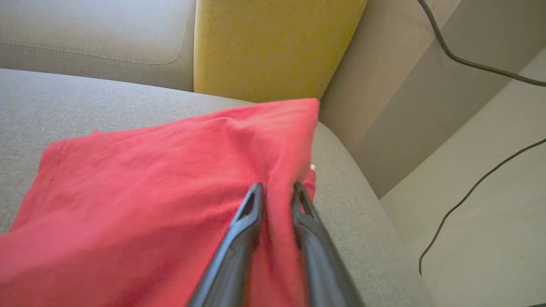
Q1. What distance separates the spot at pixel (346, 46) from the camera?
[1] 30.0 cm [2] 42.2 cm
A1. [2]

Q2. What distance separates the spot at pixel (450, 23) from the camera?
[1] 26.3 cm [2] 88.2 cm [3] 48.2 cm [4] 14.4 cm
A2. [1]

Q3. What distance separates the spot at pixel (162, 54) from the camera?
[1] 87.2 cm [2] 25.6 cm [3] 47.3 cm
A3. [3]

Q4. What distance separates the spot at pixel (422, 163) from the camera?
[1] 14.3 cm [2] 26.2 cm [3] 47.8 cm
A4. [3]

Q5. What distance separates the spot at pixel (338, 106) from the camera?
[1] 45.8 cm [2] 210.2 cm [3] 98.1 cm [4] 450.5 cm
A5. [1]

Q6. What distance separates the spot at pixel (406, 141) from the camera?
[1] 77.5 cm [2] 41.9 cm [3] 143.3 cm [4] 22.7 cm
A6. [2]

